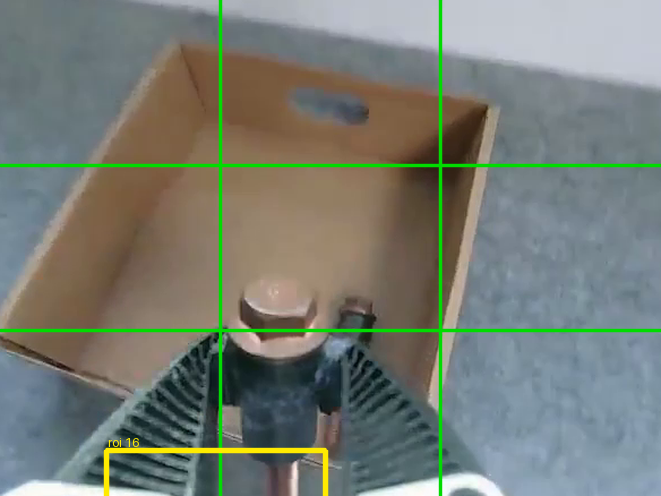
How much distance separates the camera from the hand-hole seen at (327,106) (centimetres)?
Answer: 36.5
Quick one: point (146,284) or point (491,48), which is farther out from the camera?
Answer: point (491,48)
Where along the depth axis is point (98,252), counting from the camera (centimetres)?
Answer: 28.8
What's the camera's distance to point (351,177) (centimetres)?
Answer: 33.4
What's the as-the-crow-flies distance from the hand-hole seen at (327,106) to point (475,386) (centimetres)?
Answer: 21.5
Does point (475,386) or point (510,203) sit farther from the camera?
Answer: point (510,203)
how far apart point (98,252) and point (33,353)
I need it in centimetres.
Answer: 6.2
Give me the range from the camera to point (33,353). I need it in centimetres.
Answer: 25.3
